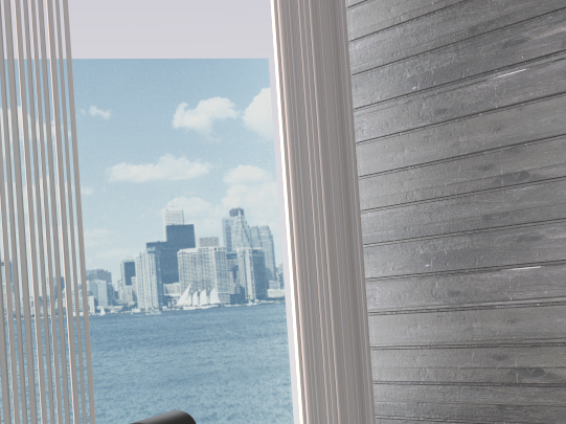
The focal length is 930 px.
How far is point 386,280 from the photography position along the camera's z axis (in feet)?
10.9

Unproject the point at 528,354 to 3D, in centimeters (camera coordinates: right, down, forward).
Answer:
(77, 45, 286)

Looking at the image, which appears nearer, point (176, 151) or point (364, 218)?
point (364, 218)

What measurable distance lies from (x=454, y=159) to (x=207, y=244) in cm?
2975

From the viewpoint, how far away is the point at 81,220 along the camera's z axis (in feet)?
10.5

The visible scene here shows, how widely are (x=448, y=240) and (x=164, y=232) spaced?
97.4ft

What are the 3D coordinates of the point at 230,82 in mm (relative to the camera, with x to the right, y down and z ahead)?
(-1824, -4557, 33454)

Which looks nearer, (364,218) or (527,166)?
(527,166)

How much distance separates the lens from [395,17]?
3.32m

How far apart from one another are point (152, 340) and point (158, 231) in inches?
148

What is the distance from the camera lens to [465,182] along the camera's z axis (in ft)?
10.1

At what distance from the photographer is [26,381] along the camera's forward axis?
31031 mm

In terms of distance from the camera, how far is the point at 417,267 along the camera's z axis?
3214mm

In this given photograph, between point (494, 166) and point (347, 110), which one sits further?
point (347, 110)

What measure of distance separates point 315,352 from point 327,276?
0.32 meters

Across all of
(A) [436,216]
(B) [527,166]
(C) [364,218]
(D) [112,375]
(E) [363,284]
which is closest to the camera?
(B) [527,166]

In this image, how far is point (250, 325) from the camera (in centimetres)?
3261

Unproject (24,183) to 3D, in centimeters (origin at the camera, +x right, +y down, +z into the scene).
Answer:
(-858, -91, 3175)

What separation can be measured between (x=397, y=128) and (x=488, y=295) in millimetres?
703

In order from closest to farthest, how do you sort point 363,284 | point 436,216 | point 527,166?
point 527,166 < point 436,216 < point 363,284

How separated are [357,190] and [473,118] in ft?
3.64

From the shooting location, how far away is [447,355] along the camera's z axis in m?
3.11

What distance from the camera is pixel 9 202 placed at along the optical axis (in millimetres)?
3046
